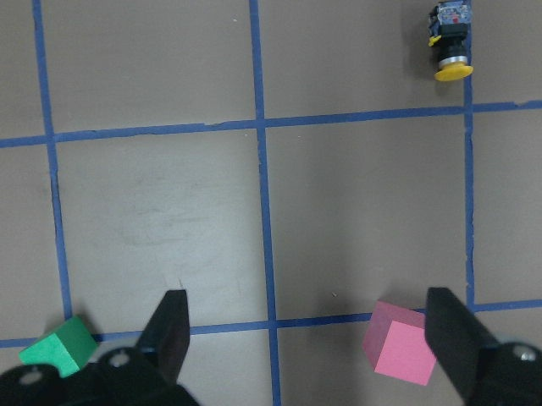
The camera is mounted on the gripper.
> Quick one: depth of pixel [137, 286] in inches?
Its depth is about 18.4 inches.
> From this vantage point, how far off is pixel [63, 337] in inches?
16.8 inches from the camera.
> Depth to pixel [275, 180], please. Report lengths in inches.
Around 18.0 inches.
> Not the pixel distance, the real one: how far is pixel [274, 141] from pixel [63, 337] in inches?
About 12.4 inches, straight-line.
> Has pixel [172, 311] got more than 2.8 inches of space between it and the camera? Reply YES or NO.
YES.
